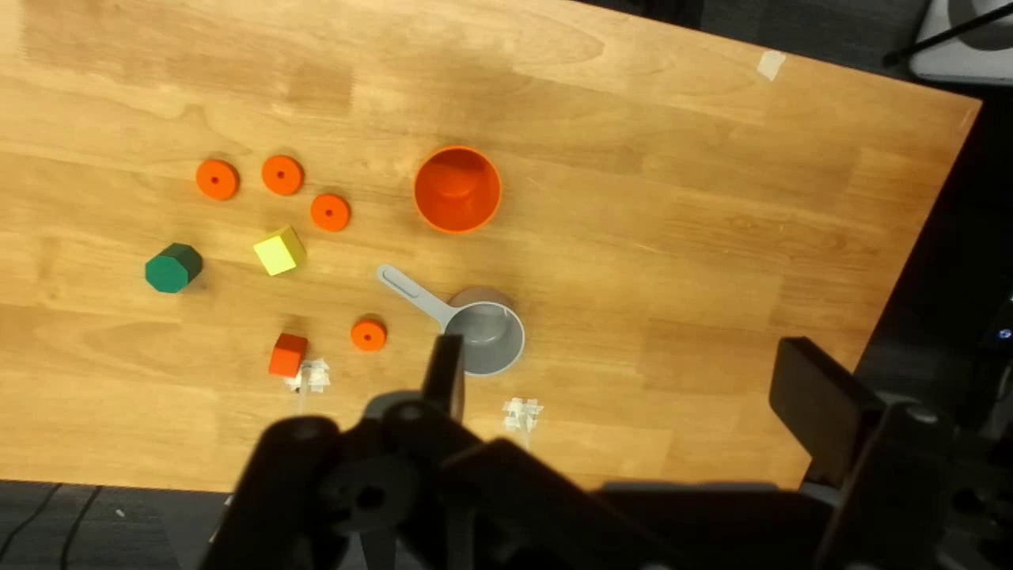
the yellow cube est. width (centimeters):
4.0
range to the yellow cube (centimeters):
55.7
